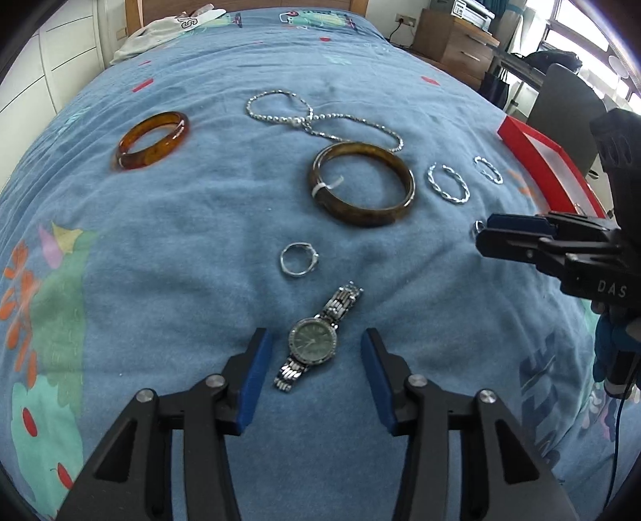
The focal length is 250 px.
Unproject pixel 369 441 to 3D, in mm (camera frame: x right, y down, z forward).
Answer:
(24, 77, 90)

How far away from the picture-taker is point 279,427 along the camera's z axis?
0.091 metres

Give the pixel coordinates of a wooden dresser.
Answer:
[452, 43]

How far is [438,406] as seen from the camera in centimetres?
6.3

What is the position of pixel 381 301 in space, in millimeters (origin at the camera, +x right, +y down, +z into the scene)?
(33, 16, 123)

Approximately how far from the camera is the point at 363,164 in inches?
6.54

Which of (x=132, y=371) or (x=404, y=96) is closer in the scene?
(x=132, y=371)

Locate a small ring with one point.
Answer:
(298, 259)

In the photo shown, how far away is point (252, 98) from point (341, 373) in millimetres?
251

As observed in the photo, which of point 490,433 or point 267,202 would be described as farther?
point 267,202

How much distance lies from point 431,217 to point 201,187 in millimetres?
153

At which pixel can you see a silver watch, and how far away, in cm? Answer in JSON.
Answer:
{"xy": [315, 342], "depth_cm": 11.2}

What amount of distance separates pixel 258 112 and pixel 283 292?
173mm

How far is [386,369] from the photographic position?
0.276 feet

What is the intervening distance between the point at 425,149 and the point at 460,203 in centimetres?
6.2

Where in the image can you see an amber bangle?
(152, 140)

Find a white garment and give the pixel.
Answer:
[172, 28]

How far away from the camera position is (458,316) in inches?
4.79

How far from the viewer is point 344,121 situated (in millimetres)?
189

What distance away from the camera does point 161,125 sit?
173 millimetres

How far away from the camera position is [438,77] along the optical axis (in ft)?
1.345

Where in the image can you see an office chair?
[568,104]

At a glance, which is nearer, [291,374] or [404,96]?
[291,374]
